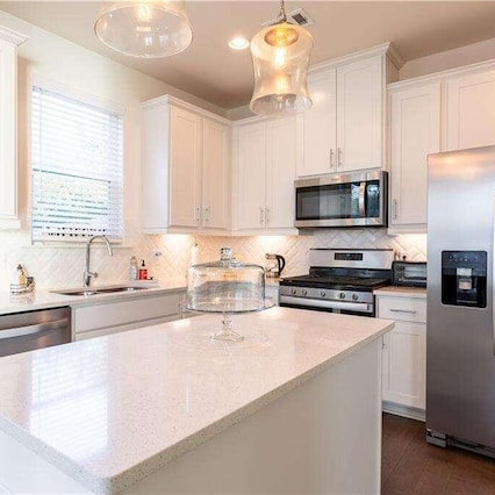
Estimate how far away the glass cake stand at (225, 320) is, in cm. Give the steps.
Edge pixels: (185, 310), (274, 306)
Physical span ≈ 32.6 cm
Span in pixels = √((274 − 185)² + (310 − 306)²) = 89 px
Focal length ≈ 400 px
Distance = focal length × physical span ÷ span in pixels = 400 × 32.6 ÷ 89 = 146.5 cm
